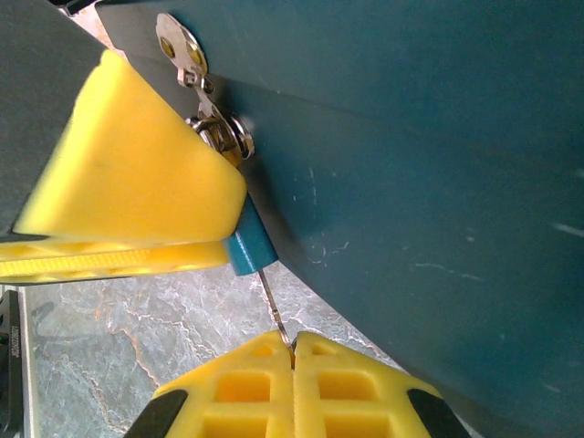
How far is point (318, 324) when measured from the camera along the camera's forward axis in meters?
0.17

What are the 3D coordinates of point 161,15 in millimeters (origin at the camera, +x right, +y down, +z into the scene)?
(-30, -45, 79)

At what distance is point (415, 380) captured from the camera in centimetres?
6.7

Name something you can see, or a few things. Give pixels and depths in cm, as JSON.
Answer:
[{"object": "metal hasp", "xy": [178, 46], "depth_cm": 7.9}]

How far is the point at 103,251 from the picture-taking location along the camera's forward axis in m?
0.07

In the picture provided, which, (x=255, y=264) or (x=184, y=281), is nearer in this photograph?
(x=255, y=264)

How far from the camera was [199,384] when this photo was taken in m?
0.07

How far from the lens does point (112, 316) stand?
0.28 meters

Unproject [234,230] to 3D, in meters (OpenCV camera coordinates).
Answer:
(-0.014, 0.003, 0.085)

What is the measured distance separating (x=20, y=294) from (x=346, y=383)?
484 millimetres

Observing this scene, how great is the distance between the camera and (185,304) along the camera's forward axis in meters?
0.23

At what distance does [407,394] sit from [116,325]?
0.26 metres

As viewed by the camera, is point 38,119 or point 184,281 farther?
point 184,281

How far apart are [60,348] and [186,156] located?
1.060 feet

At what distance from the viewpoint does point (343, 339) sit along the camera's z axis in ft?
0.51

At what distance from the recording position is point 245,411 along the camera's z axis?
5.9 cm

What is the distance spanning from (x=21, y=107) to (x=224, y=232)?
0.04 meters

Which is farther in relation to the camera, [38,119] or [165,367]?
[165,367]
